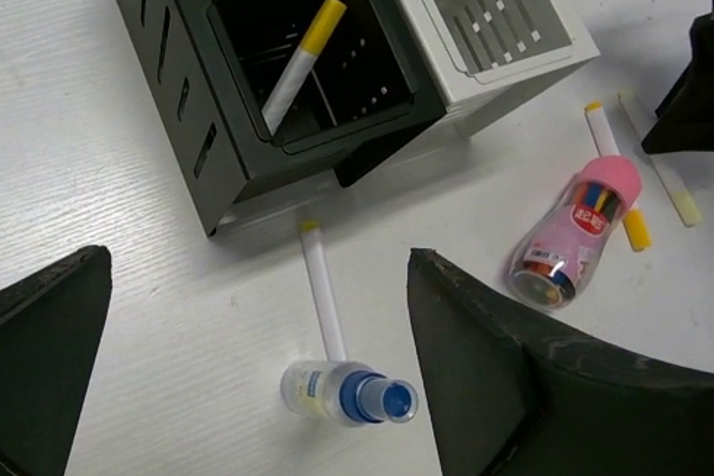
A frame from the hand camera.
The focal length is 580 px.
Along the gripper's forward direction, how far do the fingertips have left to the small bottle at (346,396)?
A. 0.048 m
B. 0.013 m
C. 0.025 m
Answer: B
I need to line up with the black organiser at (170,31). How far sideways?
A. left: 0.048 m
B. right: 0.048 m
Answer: A
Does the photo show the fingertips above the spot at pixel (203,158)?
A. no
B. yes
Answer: A
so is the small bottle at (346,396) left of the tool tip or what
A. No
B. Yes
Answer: A
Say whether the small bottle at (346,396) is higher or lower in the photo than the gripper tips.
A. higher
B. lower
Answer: B
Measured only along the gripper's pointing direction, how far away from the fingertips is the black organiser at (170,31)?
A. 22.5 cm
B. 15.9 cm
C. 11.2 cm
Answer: B
